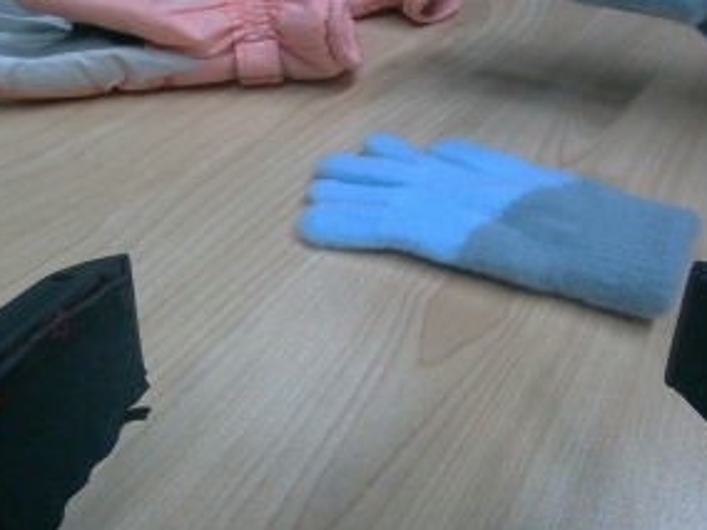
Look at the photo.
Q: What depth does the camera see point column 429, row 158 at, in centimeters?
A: The camera is 22.4 cm from point column 429, row 158.
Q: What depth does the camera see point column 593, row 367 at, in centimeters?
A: The camera is 15.5 cm from point column 593, row 367.
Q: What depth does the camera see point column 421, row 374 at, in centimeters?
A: The camera is 15.3 cm from point column 421, row 374.
